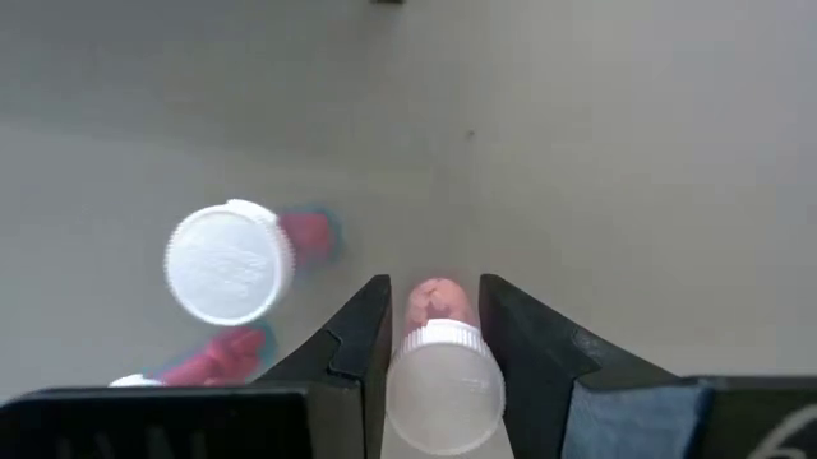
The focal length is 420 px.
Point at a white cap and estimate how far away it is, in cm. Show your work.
Position in the image: (227, 255)
Opposite edges: (173, 291), (285, 235)
Apparent size = √((285 - 173)² + (291 - 235)²) = 125 px
Real size ≈ 2.9 cm
Distance = focal length · real size / apparent size = 420 · 2.9 / 125 = 9.7 cm
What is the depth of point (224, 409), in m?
0.034
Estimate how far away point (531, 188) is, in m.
0.144
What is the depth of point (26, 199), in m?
0.167
